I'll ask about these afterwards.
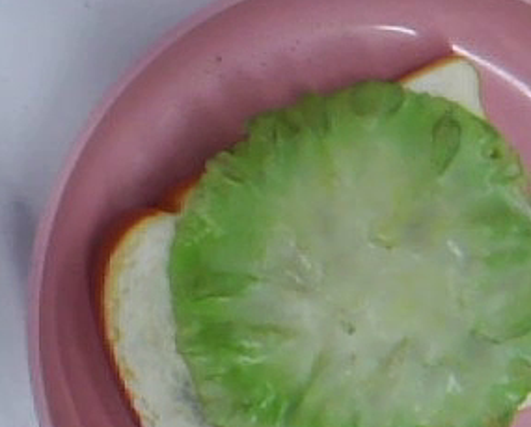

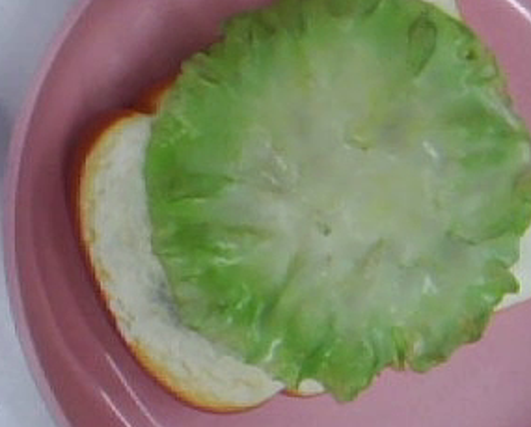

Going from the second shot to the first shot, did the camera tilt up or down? up
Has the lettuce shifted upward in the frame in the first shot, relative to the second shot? no
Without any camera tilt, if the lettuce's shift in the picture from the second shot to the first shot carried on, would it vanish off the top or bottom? bottom
